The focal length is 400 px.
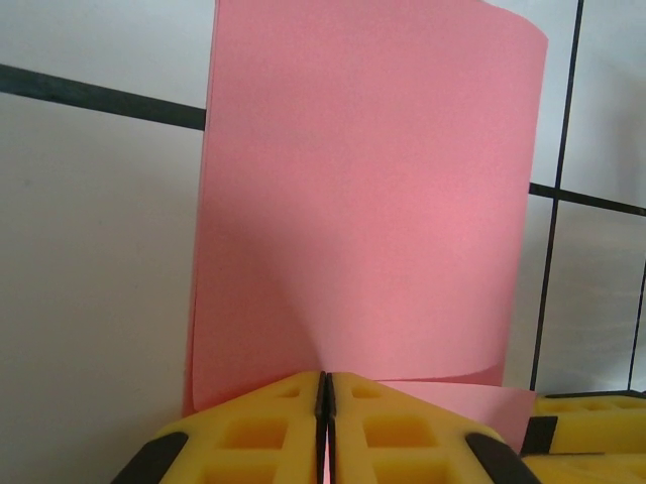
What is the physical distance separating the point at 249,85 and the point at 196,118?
0.013m

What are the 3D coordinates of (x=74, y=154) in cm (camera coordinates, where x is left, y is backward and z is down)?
(4.0, -6.4, -1.5)

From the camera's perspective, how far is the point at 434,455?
0.059 metres

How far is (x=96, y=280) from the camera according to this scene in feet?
0.223

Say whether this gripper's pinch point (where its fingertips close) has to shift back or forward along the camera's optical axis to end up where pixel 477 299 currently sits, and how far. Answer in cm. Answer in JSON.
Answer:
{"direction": "forward", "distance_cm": 3.4}

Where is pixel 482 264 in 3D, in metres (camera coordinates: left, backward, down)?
(-0.052, -0.127, 0.007)

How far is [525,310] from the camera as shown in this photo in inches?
5.70

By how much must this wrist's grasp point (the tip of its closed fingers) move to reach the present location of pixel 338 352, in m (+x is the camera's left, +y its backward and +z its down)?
(-0.003, -0.005, -0.007)

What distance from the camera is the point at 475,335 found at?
5.09 inches

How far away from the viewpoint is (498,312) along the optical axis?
0.135 meters

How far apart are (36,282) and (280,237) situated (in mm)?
44

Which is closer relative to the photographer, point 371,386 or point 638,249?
point 371,386

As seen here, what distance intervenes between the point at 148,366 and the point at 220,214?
32 mm

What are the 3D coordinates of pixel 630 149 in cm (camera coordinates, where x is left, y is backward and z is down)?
(-14.1, -18.0, -4.3)

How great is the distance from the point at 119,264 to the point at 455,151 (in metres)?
0.092

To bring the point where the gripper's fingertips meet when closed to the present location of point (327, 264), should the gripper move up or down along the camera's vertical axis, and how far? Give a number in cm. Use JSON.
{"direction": "up", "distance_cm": 2.9}

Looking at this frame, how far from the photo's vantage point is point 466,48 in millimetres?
113

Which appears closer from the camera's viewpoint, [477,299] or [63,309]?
[63,309]

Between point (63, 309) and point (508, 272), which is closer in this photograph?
point (63, 309)

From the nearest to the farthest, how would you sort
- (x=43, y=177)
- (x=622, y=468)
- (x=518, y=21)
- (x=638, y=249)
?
1. (x=43, y=177)
2. (x=622, y=468)
3. (x=518, y=21)
4. (x=638, y=249)

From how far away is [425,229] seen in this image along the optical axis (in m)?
0.111

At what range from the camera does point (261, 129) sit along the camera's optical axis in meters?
0.082

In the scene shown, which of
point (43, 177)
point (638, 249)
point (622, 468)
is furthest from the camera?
point (638, 249)

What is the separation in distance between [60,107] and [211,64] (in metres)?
0.027

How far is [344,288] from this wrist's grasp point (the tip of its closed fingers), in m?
0.024

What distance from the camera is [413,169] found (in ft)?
0.348
